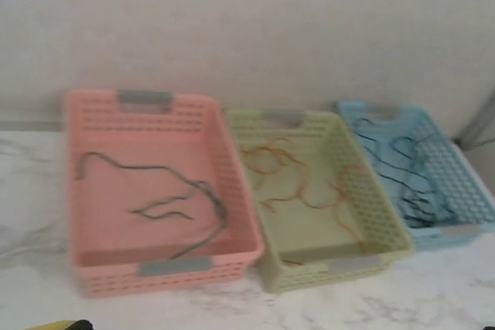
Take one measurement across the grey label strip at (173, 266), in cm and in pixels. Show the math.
Actual span: about 7.8 cm
Edges: (137, 270), (211, 262)
Span in the image = sqrt((211 - 137)^2 + (270 - 262)^2) = 74 px
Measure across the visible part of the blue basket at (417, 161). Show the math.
Actual span: about 29.5 cm
Edges: (388, 109), (466, 244)
Span in the image = sqrt((466 - 388)^2 + (244 - 109)^2) = 156 px
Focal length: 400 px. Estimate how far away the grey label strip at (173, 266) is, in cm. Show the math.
Depth = focal length * actual span / span in the image = 400 * 7.8 / 74 = 42.2 cm
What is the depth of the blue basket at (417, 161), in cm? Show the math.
Depth = focal length * actual span / span in the image = 400 * 29.5 / 156 = 75.6 cm
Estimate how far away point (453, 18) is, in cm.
66.8
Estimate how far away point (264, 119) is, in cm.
64.6
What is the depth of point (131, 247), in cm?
51.3
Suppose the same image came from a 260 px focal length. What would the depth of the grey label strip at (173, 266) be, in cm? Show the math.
Depth = focal length * actual span / span in the image = 260 * 7.8 / 74 = 27.4 cm
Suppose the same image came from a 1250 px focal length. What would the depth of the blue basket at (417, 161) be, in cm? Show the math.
Depth = focal length * actual span / span in the image = 1250 * 29.5 / 156 = 236.4 cm
